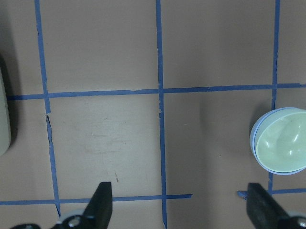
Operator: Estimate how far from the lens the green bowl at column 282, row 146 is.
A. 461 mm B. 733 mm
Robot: A
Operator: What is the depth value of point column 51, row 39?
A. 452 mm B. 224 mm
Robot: A
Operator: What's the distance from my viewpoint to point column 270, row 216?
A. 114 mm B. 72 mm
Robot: A
